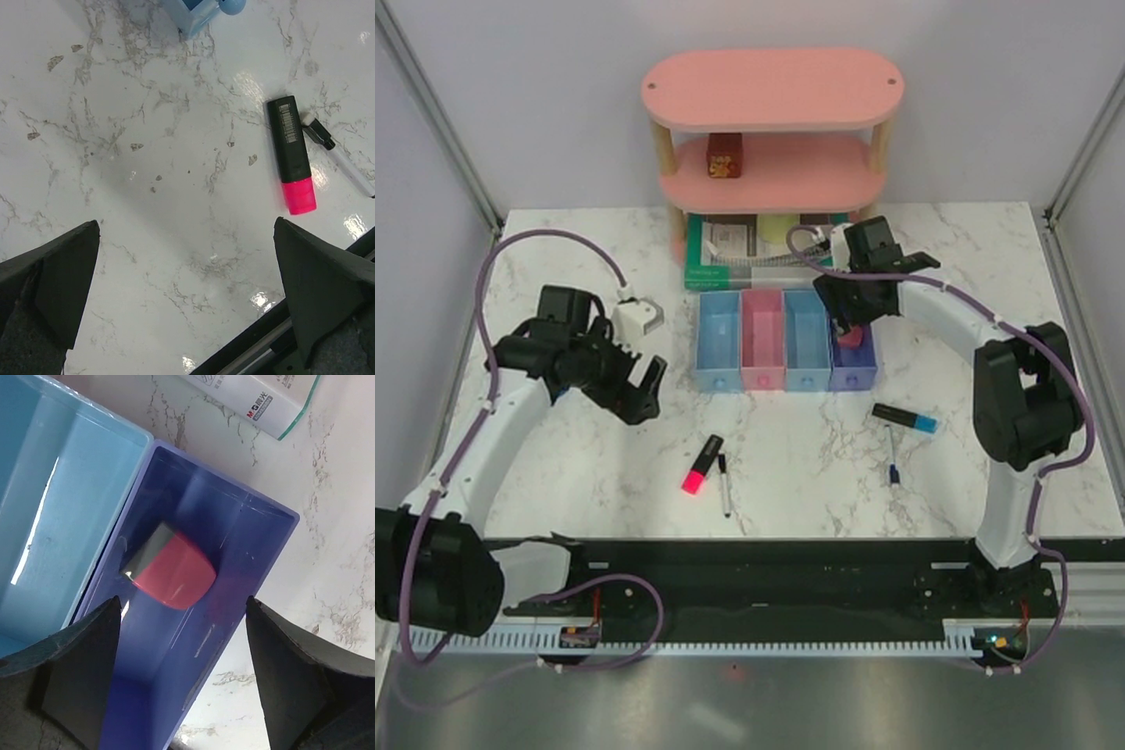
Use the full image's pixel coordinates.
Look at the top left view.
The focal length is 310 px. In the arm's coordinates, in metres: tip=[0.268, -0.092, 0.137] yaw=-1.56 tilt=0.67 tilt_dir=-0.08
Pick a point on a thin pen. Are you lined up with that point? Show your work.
Thin pen: pixel (337, 152)
Spot straight below the gripper: (177, 179)
Offset right in the picture ≈ 0.148 m
Offset up in the picture ≈ 0.022 m
Picture right, in the arm's axes = (cos(yaw), sin(yaw)) = (cos(-1.56), sin(-1.56)) = (0.011, -1.000)
Picture up, in the arm's axes = (-sin(yaw), cos(yaw)) = (1.000, 0.011)
Move = offset right × picture right + offset up × picture up = 0.148 × (0.011, -1.000) + 0.022 × (1.000, 0.011) = (0.024, -0.148) m
New position = tip + move = (0.268, -0.092) + (0.024, -0.148) = (0.292, -0.240) m
Length of the move = √(0.024² + (-0.148)²) = 0.150 m
Lined up (within 0.02 m)? 0.150 ≥ 0.02, so no
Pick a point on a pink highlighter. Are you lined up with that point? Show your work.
Pink highlighter: pixel (292, 152)
Spot straight below the gripper: (177, 179)
Offset right in the picture ≈ 0.100 m
Offset up in the picture ≈ 0.024 m
Picture right, in the arm's axes = (cos(yaw), sin(yaw)) = (cos(-1.56), sin(-1.56)) = (0.011, -1.000)
Picture up, in the arm's axes = (-sin(yaw), cos(yaw)) = (1.000, 0.011)
Move = offset right × picture right + offset up × picture up = 0.100 × (0.011, -1.000) + 0.024 × (1.000, 0.011) = (0.025, -0.100) m
New position = tip + move = (0.268, -0.092) + (0.025, -0.100) = (0.293, -0.192) m
Length of the move = √(0.025² + (-0.100)²) = 0.103 m
Lined up (within 0.02 m)? 0.103 ≥ 0.02, so no
